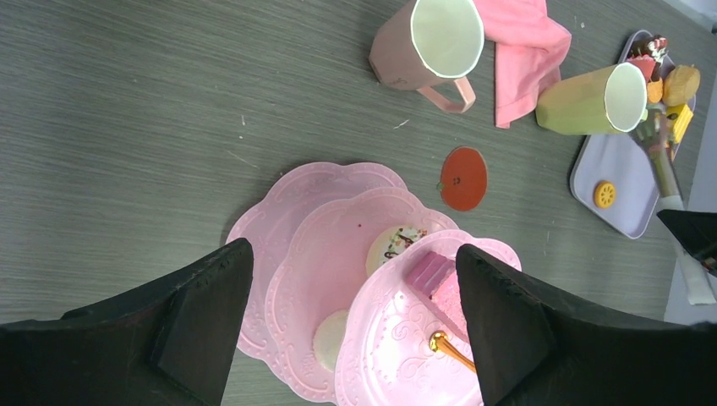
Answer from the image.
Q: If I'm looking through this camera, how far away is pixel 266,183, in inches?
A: approx. 15.5 in
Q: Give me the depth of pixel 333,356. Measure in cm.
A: approx. 30.7 cm
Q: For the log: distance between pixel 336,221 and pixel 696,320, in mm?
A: approx. 805 mm
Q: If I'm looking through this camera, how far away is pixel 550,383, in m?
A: approx. 0.076 m
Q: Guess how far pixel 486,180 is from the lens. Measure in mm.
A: approx. 510 mm
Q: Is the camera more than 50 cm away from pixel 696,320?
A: yes
